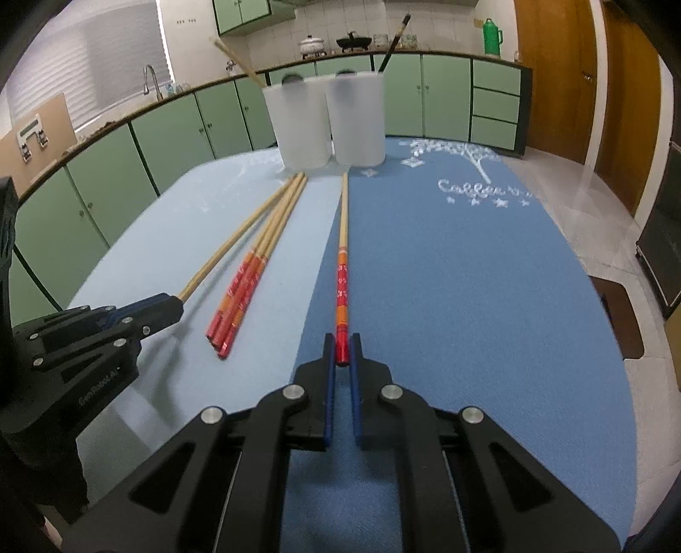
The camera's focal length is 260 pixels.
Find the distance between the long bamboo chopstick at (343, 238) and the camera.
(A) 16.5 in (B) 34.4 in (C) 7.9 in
C

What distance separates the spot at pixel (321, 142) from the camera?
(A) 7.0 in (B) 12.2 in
B

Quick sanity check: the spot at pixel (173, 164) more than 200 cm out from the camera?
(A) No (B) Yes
A

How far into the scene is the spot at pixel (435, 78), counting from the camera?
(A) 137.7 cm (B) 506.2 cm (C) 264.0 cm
A

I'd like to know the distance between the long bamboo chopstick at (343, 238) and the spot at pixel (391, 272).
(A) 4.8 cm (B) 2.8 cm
A

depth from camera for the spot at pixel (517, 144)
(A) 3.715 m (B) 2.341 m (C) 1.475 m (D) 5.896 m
C

